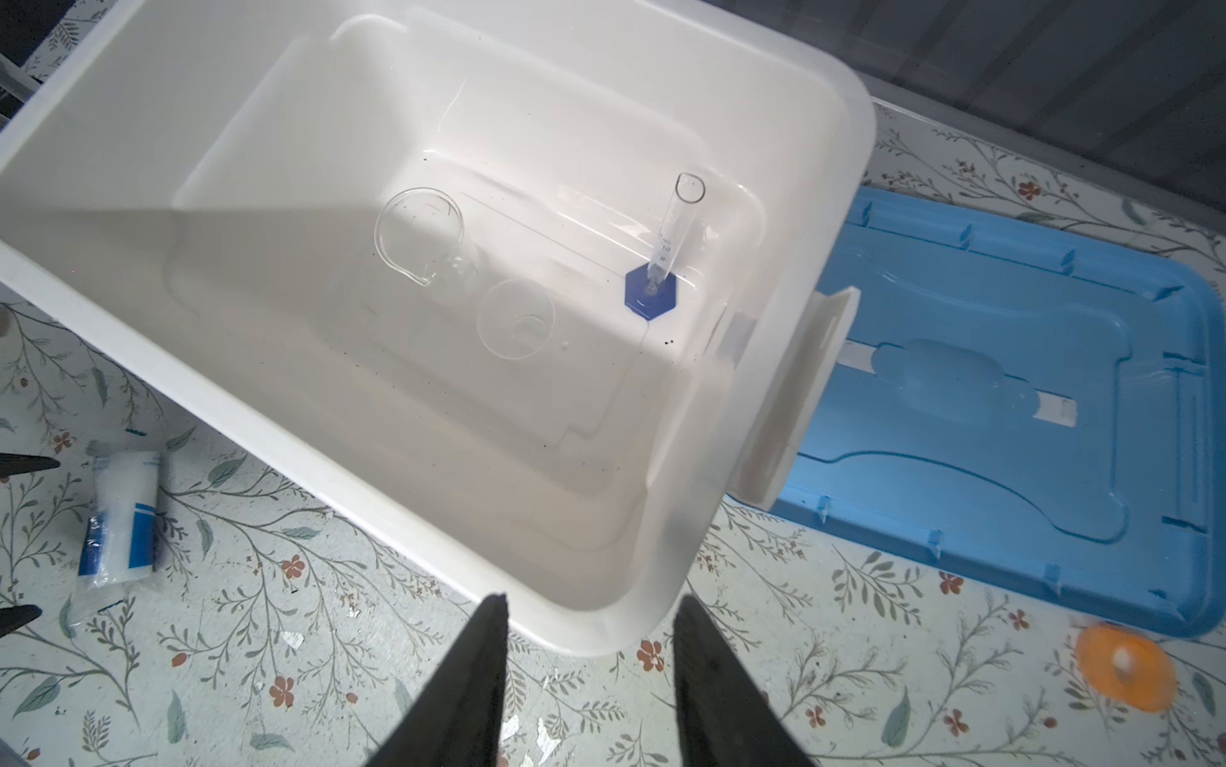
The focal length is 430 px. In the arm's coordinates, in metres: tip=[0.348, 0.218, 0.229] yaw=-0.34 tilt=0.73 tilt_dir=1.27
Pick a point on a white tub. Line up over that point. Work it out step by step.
White tub: pixel (332, 465)
Going straight down, the gripper lands at: (592, 571)
Offset right in the picture ≈ -0.090 m
Offset up in the picture ≈ 0.035 m
Picture right, in the arm's axes = (cos(yaw), sin(yaw)) = (cos(-0.34), sin(-0.34)) = (0.943, -0.333)
Picture up, in the arm's axes = (-sin(yaw), cos(yaw)) = (0.333, 0.943)
Move = offset right × picture right + offset up × picture up = -0.090 × (0.943, -0.333) + 0.035 × (0.333, 0.943) = (-0.073, 0.063) m
New position = tip + move = (0.348, 0.218) + (-0.073, 0.063) = (0.275, 0.281) m
Distance to move = √((-0.073)² + 0.063²) = 0.096 m
Lined up before moving (within 0.02 m)? 0.096 ≥ 0.02, so no
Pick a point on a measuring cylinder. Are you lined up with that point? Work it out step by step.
Measuring cylinder: pixel (674, 238)
Going straight down, the gripper lands at: (592, 571)
Offset right in the picture ≈ 0.046 m
Offset up in the picture ≈ 0.156 m
Picture right, in the arm's axes = (cos(yaw), sin(yaw)) = (cos(-0.34), sin(-0.34)) = (0.943, -0.333)
Picture up, in the arm's axes = (-sin(yaw), cos(yaw)) = (0.333, 0.943)
Move = offset right × picture right + offset up × picture up = 0.046 × (0.943, -0.333) + 0.156 × (0.333, 0.943) = (0.095, 0.132) m
New position = tip + move = (0.348, 0.218) + (0.095, 0.132) = (0.443, 0.350) m
Distance to move = √(0.095² + 0.132²) = 0.163 m
Lined up (within 0.02 m)? 0.163 ≥ 0.02, so no
